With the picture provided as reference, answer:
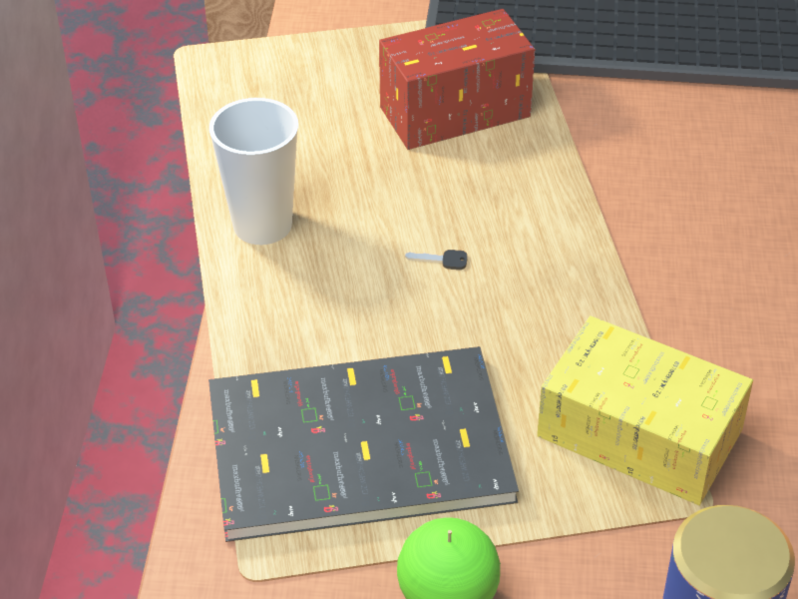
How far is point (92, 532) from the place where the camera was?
2.115m

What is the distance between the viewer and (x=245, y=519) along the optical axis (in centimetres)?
112.5

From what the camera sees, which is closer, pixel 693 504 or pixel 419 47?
pixel 693 504

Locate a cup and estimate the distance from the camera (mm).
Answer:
(257,173), 1275 mm

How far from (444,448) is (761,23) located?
23.57 inches

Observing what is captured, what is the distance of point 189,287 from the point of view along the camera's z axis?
2.435m

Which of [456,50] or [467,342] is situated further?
[456,50]

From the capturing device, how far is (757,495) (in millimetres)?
1158

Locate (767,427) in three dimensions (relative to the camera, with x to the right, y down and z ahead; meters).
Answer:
(0.273, 0.095, 1.202)

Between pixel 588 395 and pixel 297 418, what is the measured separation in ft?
0.700

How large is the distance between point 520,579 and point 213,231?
42.2 centimetres

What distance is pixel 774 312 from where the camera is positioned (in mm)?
1286

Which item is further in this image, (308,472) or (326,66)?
(326,66)

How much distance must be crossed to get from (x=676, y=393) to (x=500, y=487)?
0.465 feet

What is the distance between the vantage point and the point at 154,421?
2.248m

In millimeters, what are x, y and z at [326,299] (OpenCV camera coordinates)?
(-58, 0, 1296)

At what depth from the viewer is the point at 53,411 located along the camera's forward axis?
2065 millimetres

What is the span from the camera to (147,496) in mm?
2156
